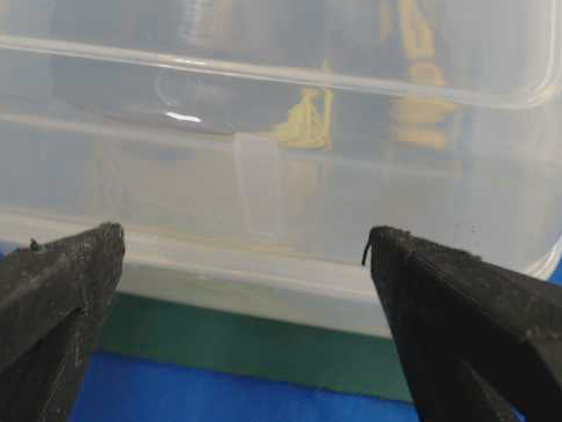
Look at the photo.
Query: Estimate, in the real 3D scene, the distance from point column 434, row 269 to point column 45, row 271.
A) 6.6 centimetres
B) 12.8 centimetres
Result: A)
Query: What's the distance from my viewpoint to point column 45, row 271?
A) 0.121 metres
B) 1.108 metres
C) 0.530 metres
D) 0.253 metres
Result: A)
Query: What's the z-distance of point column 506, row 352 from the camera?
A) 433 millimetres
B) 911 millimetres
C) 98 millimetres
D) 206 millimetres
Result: C)
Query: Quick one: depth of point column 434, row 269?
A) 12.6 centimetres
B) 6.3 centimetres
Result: A)
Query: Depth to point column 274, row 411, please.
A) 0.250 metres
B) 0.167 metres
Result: A)
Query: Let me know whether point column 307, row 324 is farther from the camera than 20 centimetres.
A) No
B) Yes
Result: B)
